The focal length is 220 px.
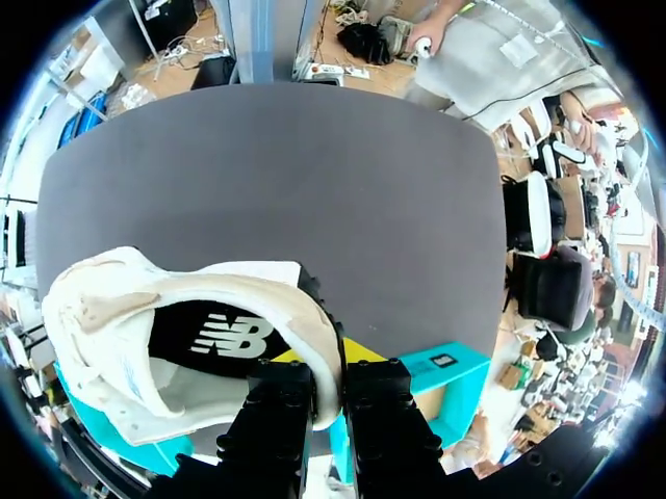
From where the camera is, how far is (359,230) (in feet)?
1.42

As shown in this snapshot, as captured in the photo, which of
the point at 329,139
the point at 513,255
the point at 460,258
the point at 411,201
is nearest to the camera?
the point at 329,139

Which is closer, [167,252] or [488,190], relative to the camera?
[167,252]

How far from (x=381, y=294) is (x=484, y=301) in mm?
365

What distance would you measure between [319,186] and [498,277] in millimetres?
600

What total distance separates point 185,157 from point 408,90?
75.0 cm

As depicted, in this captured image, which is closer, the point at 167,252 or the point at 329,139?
the point at 167,252

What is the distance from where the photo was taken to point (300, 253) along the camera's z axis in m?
0.41

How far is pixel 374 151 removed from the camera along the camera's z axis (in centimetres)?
43.4

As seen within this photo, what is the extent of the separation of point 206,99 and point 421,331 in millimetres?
744

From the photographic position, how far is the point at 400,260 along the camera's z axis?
455 mm

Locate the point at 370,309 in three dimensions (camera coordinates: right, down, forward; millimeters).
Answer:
(84, 113, 444)

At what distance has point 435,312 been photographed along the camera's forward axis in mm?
484

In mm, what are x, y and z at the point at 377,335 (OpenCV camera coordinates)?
(101, 175, 450)

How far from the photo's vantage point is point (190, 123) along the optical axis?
1.117 feet

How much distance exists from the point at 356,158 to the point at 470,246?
37.7 cm

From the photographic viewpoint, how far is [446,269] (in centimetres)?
48.7

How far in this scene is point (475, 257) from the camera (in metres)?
0.51

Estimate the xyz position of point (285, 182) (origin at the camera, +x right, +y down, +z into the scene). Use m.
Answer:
(-0.086, -0.138, 0.396)

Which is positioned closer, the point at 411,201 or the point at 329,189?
the point at 329,189

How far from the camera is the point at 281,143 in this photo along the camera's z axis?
1.281 feet

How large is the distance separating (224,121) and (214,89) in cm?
10.8

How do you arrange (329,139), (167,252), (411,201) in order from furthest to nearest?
(411,201) → (329,139) → (167,252)
